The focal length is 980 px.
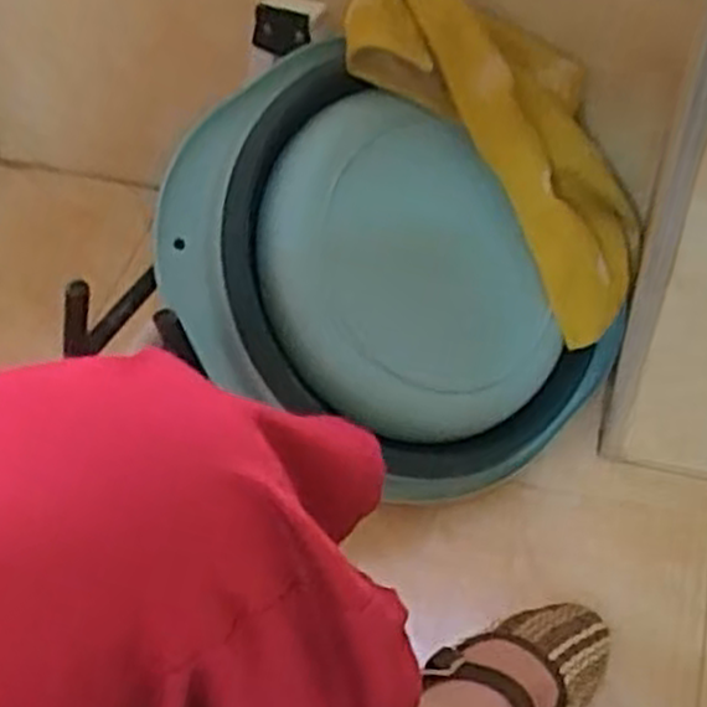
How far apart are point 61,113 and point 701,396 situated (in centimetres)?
70.5

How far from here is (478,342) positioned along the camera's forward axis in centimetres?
74.9

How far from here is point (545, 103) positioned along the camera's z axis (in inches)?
30.53

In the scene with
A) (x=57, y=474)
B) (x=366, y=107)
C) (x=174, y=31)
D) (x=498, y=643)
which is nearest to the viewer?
(x=57, y=474)

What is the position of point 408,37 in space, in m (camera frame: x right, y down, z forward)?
(0.041, -0.233, 0.736)

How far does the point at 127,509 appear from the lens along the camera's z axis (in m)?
0.283

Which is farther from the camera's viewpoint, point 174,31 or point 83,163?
point 83,163

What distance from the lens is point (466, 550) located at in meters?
0.774

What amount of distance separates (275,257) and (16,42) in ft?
1.462

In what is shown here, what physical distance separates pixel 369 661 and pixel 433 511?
424 millimetres

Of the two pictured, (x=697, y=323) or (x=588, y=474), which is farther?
(x=588, y=474)

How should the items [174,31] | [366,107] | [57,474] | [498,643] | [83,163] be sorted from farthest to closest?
[83,163] > [174,31] > [366,107] > [498,643] > [57,474]

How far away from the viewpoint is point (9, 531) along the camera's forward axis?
28.2 centimetres

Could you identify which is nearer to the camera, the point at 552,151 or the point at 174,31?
the point at 552,151

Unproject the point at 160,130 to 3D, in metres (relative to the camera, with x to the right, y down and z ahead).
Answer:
(-0.200, -0.230, 1.031)

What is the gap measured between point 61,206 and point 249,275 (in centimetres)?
42.5

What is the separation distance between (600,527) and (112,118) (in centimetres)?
64.7

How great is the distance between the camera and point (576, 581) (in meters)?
0.754

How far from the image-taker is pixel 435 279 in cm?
74.7

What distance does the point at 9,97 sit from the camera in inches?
40.95

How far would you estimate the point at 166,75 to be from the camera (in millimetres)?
986

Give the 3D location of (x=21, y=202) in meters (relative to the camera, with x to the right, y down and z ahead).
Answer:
(-0.360, -0.163, 1.074)

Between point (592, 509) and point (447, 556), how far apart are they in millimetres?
132
